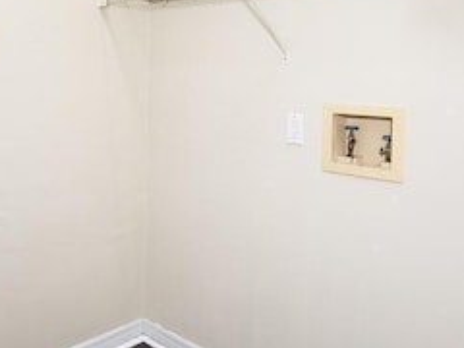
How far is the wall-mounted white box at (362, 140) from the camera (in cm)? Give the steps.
Opposite edges: (323, 145), (403, 145)
True size ≈ 28.6 cm
Size in pixels = 403 - 323 = 80 px
Focal length ≈ 550 px
Distance from the camera = focal length × true size / size in pixels = 550 × 28.6 / 80 = 196.6 cm
